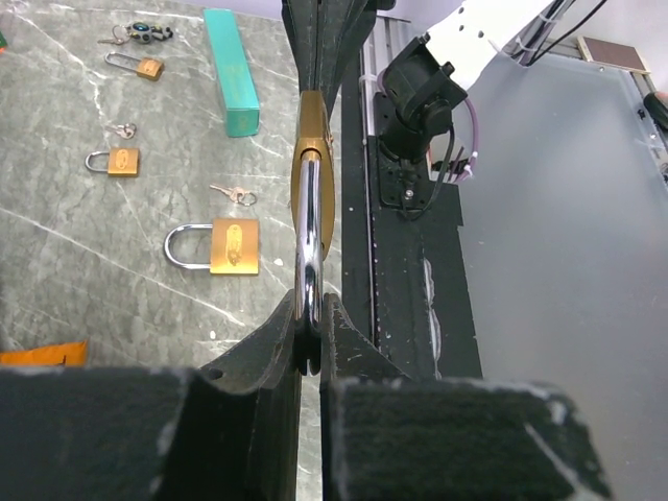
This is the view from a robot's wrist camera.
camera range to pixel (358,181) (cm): 54
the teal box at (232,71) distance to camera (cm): 51
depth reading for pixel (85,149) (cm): 48
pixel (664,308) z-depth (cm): 54
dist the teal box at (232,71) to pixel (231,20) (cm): 10
